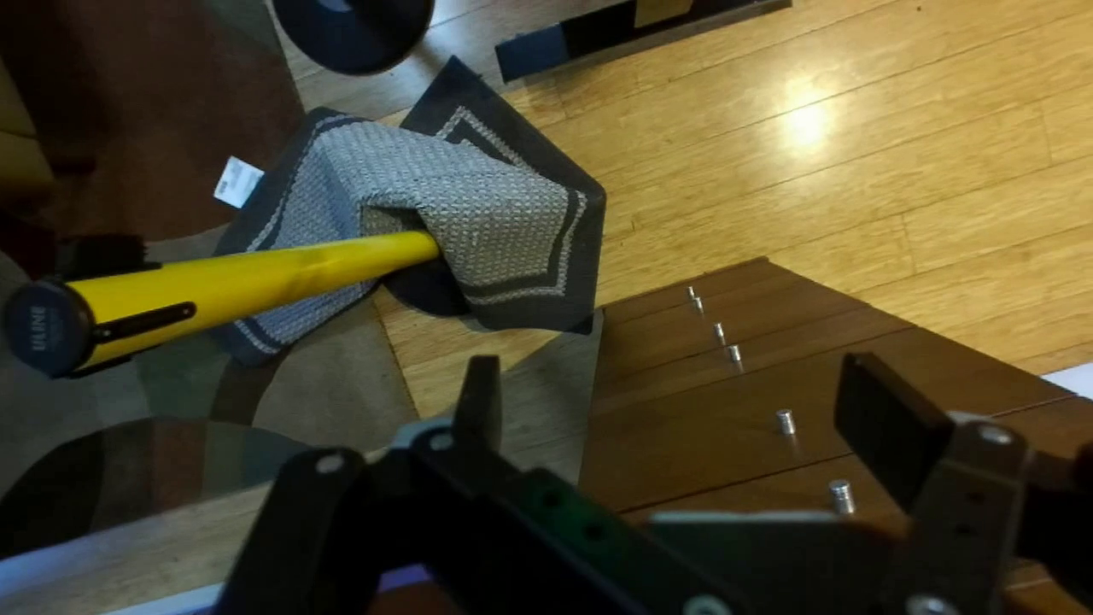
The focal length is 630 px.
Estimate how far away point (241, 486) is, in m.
1.558
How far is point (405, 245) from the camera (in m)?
1.038
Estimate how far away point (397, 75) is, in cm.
133.8
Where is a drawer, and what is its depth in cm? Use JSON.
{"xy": [863, 323], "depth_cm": 67.9}
